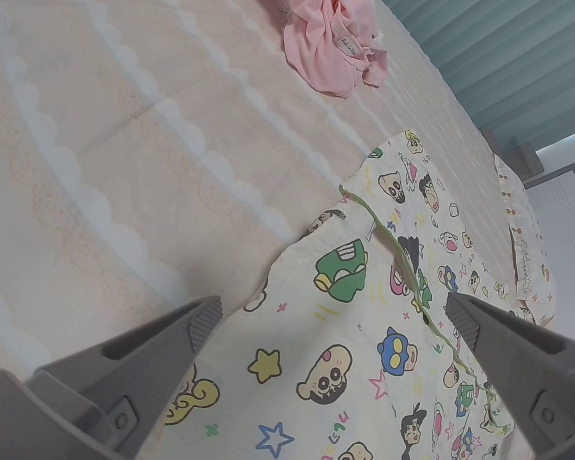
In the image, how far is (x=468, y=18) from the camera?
2.321 ft

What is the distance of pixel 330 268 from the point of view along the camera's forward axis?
17.6 cm

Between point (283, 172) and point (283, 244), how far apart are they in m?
0.059

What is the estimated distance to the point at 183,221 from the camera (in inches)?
5.61

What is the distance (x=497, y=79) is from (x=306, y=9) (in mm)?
1511

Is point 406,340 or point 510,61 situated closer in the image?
point 406,340

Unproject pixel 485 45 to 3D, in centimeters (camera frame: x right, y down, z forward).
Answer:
(105.8, -97.9, 76.5)

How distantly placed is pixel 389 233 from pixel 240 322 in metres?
0.154

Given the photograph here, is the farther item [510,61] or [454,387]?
[510,61]

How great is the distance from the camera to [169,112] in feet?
0.492

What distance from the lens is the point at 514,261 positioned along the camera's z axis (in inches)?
23.15

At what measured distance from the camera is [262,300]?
0.511 feet

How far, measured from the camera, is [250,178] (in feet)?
0.573

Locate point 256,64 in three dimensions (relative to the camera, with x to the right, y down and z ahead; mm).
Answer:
(-37, -162, 205)

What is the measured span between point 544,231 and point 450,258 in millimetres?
1120

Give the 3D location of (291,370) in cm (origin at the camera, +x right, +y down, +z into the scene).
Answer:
(0.0, 9.2, 15.1)

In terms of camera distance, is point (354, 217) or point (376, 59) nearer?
point (354, 217)

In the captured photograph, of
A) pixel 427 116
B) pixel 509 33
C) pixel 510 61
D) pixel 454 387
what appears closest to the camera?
pixel 454 387

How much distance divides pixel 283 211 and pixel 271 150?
0.171 feet

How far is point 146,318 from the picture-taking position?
4.70 inches

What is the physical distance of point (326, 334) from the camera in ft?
0.560

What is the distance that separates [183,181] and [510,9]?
1631 millimetres

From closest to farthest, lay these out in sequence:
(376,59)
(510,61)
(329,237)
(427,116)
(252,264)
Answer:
1. (252,264)
2. (329,237)
3. (376,59)
4. (427,116)
5. (510,61)
